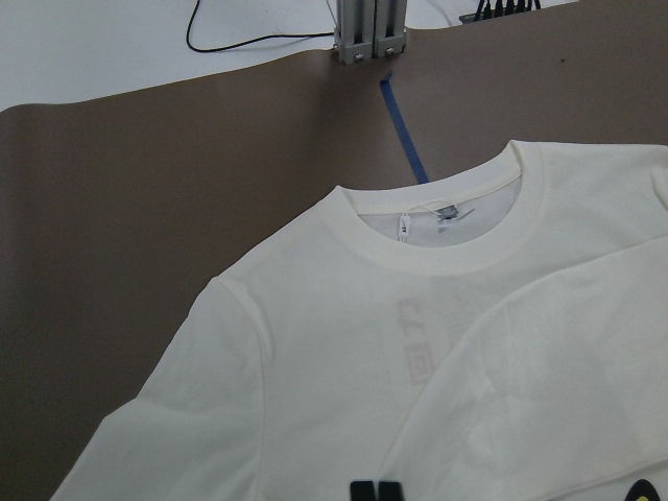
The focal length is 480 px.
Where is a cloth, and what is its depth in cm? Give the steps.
Location: (453, 338)
Opposite edges: (360, 191), (360, 478)
Size in pixels = 478 − 191 = 287 px
Actual size ≈ 22.8 cm
Distance from the camera = focal length × actual size / size in pixels = 480 × 22.8 / 287 = 38.1 cm
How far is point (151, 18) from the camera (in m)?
0.691
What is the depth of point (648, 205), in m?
0.412
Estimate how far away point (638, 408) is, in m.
0.334
